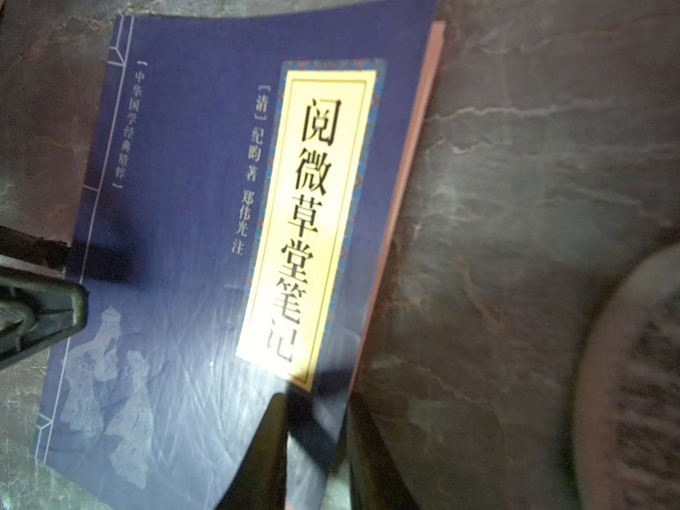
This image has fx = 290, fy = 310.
Counting only the direction the gripper points, the book at (259, 123) is ahead of the jaw tips by 5 cm.
Your fingertips get to the yellow title label at (327, 98) if you move the hand 0 cm to the right, 9 cm up and 4 cm forward.
To center the book at (259, 123) on the tool axis, the gripper moves 2 cm to the left and 8 cm up.
